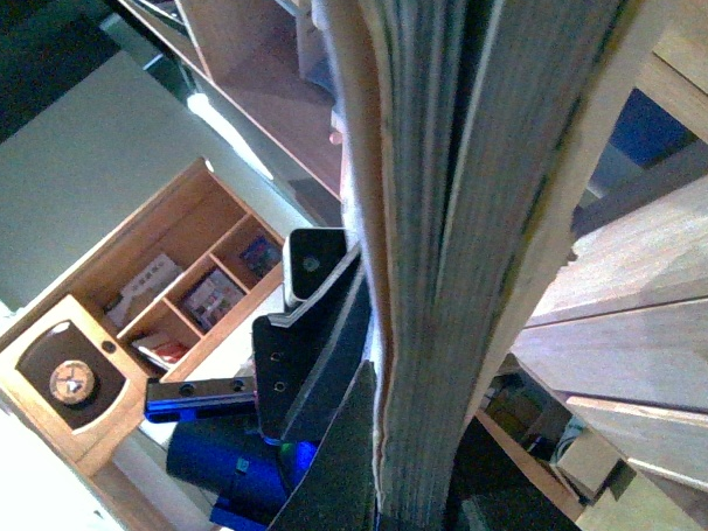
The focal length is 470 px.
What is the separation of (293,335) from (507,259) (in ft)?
0.443

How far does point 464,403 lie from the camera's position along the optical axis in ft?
0.225

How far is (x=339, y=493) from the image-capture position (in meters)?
0.063

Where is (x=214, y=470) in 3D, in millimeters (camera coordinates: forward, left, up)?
(221, 67, -99)

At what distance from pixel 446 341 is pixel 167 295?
4.866ft

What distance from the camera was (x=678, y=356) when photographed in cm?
43.0

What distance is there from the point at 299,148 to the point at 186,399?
1.997 feet

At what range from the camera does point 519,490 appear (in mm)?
64

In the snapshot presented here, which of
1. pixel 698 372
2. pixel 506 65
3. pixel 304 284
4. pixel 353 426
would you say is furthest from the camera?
pixel 698 372

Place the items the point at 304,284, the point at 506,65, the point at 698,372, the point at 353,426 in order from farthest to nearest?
the point at 698,372, the point at 304,284, the point at 353,426, the point at 506,65

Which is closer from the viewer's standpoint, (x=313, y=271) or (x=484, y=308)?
(x=484, y=308)

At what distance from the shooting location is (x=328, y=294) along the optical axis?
0.180 metres

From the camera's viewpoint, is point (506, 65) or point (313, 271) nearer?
point (506, 65)

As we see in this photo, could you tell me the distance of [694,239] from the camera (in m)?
0.380

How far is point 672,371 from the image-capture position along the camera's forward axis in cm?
45.6

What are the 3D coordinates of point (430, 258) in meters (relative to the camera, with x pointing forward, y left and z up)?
(0.063, -0.010, 0.001)

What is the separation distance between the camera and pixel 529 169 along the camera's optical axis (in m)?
0.059

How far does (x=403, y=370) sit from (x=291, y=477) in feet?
0.573

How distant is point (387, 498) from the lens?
71 mm

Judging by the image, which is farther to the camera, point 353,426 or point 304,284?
point 304,284

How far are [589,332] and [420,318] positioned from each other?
53.1 centimetres

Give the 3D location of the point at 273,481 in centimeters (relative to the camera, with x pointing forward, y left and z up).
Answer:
(22.1, 3.9, -10.4)
